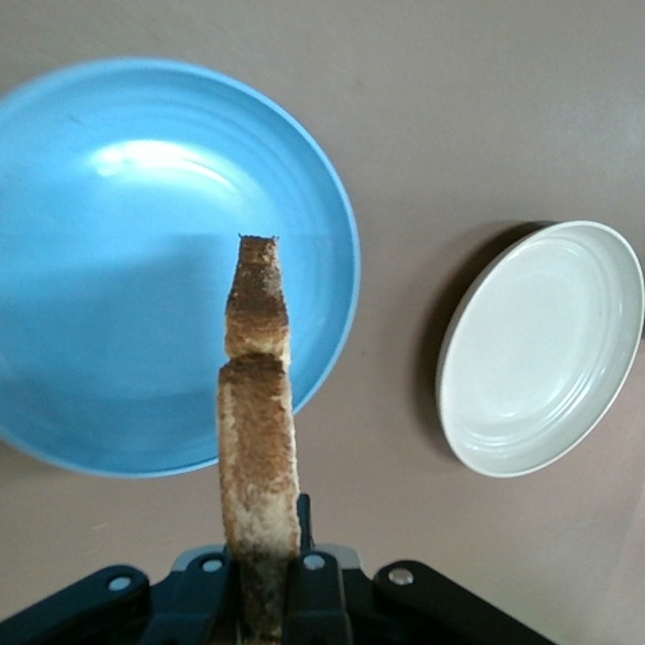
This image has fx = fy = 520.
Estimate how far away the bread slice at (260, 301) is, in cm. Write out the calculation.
True size ≈ 1.6 cm
Opposite edges: (227, 301), (284, 301)
Size in pixels = 284 - 227 = 57 px
Depth = focal length * true size / size in pixels = 520 * 1.6 / 57 = 14.6 cm
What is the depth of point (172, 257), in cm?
26.2
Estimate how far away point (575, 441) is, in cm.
44.1
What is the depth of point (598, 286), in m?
0.411
